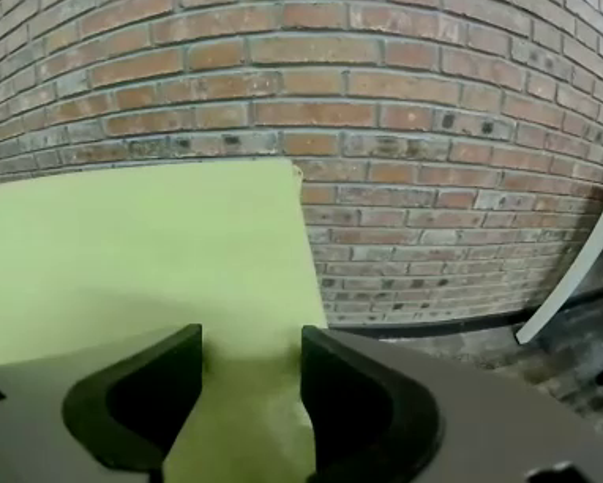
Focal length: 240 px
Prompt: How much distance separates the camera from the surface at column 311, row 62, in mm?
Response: 367 mm

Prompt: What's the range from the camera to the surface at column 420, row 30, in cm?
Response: 33.3 cm

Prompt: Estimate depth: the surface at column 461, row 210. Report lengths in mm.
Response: 579 mm

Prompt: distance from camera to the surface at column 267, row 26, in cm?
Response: 32.0 cm

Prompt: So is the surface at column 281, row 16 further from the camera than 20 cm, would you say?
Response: Yes

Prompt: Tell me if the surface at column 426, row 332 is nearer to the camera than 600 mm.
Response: No

